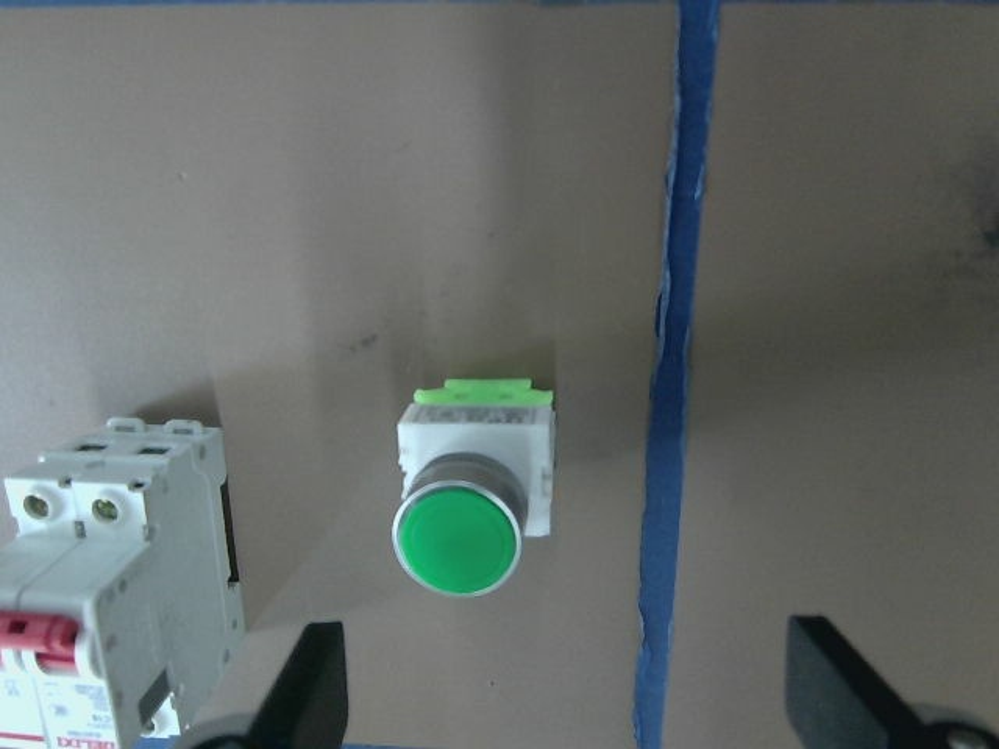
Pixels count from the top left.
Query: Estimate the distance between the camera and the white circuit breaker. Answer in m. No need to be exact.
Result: The depth of the white circuit breaker is 0.16 meters.
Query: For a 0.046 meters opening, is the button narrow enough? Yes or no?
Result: Yes
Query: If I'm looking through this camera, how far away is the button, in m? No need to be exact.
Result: The distance between the camera and the button comes out to 0.15 meters.
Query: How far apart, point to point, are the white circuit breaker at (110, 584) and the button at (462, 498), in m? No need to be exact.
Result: As the crow flies, the white circuit breaker to the button is 0.09 meters.
